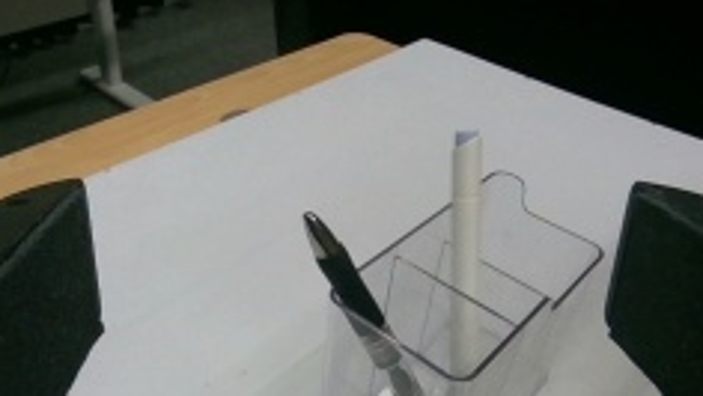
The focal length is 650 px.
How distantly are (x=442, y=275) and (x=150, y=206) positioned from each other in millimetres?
230

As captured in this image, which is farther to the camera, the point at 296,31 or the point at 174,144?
the point at 296,31

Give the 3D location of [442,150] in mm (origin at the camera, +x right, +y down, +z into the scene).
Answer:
(73, -38, 537)

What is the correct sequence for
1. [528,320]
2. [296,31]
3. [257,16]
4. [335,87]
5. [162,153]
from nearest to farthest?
[528,320]
[162,153]
[335,87]
[296,31]
[257,16]

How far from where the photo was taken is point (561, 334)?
12.29 inches

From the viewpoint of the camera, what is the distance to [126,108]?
1.91m

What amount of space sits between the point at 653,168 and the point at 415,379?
39.4 centimetres

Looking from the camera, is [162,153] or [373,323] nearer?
[373,323]

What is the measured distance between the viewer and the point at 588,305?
15.73 inches

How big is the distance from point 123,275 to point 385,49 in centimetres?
45.6

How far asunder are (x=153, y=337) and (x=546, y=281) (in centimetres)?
21.0

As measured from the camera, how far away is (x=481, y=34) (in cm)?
115.5

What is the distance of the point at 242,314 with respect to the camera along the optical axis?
0.37 metres

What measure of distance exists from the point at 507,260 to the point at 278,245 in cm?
15.3

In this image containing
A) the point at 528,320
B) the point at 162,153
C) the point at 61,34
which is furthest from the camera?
the point at 61,34

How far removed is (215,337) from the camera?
351mm

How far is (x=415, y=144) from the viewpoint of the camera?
543mm

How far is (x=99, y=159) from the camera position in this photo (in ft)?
1.70

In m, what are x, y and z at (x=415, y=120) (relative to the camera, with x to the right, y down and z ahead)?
(0.055, -0.067, 0.575)

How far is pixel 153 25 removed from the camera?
2468 millimetres

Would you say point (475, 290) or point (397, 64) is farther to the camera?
point (397, 64)

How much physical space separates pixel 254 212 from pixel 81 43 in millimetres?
2146

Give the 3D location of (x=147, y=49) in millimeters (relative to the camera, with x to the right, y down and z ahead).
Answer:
(-721, -523, 2272)
